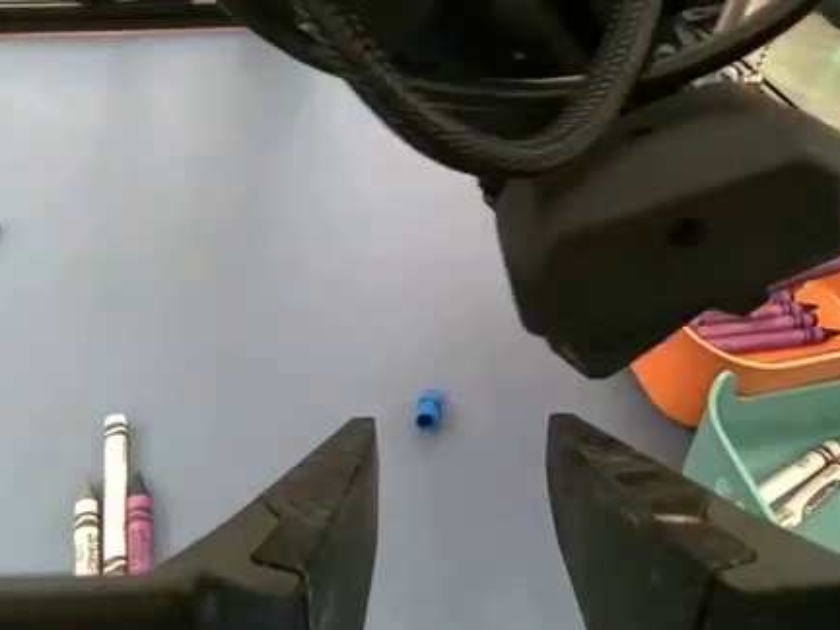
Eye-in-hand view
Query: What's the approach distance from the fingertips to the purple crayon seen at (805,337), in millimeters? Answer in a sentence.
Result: The approach depth from the fingertips to the purple crayon seen at (805,337) is about 202 millimeters.
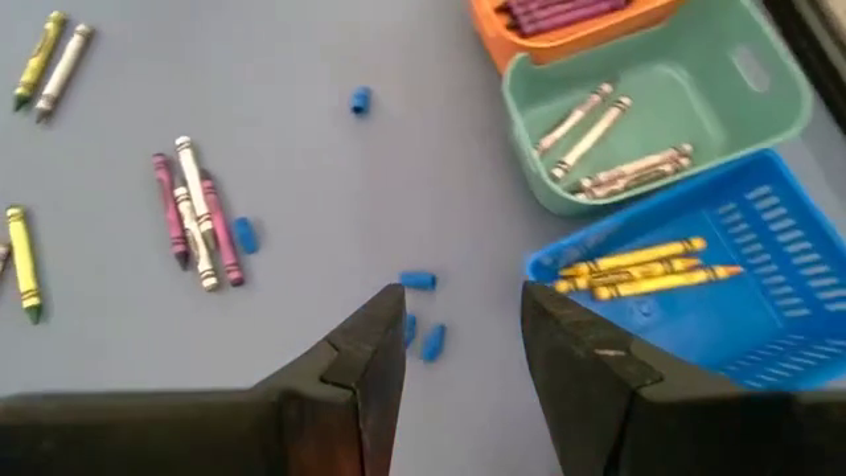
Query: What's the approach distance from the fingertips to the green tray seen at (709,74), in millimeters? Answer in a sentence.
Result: The approach depth from the fingertips to the green tray seen at (709,74) is about 207 millimeters.
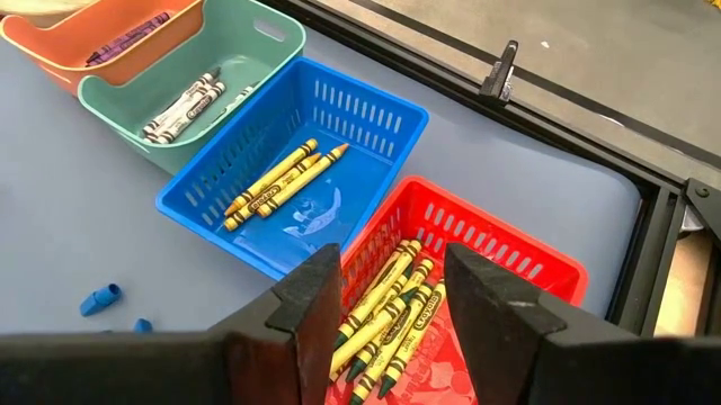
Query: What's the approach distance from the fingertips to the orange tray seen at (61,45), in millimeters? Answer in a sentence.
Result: The approach depth from the fingertips to the orange tray seen at (61,45) is about 242 millimeters.
